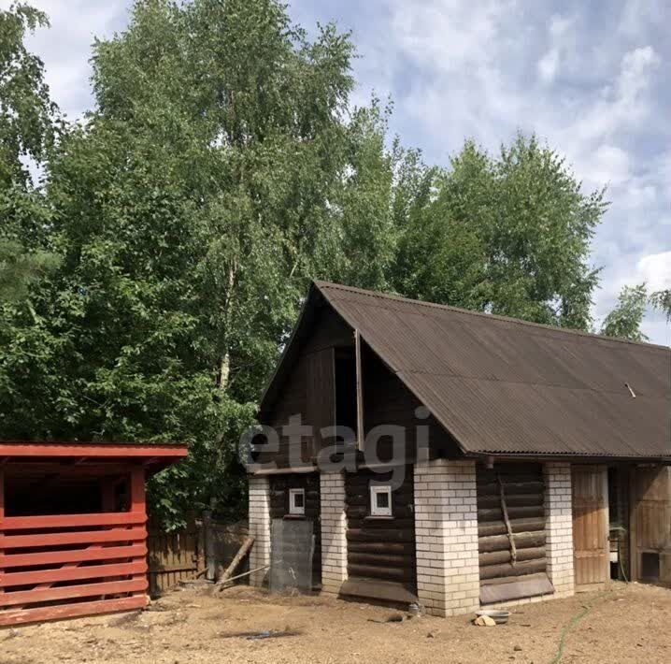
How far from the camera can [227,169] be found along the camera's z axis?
22031mm

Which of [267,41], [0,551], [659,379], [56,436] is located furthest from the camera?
[267,41]

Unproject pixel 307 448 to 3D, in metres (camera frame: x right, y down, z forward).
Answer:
(-0.54, 2.28, 15.69)

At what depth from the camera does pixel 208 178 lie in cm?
2138

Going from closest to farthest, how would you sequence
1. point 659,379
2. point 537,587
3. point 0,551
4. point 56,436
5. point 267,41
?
1. point 0,551
2. point 537,587
3. point 56,436
4. point 659,379
5. point 267,41

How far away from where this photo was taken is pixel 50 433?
16281 mm

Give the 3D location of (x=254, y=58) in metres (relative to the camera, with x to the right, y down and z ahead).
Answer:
(-2.36, -7.98, 23.34)

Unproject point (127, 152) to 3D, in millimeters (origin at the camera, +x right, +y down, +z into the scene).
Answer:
(-5127, -4412, 19719)

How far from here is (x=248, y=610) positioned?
13.5 meters

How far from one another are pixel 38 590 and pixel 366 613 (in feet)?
16.6

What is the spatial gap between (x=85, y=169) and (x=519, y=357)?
10.1 meters

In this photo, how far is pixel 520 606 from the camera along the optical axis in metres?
13.2

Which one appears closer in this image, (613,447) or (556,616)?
(556,616)

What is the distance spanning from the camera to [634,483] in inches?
631

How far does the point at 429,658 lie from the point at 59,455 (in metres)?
5.95

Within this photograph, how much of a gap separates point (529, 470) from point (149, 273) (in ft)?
29.7

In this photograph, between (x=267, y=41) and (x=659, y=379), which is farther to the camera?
(x=267, y=41)

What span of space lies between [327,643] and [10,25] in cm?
1897

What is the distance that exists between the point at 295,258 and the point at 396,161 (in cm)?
1319

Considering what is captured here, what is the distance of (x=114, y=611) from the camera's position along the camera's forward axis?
12.3 m

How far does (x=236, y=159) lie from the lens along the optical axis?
874 inches

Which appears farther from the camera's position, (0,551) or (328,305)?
(328,305)

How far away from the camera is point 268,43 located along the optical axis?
23.5 metres
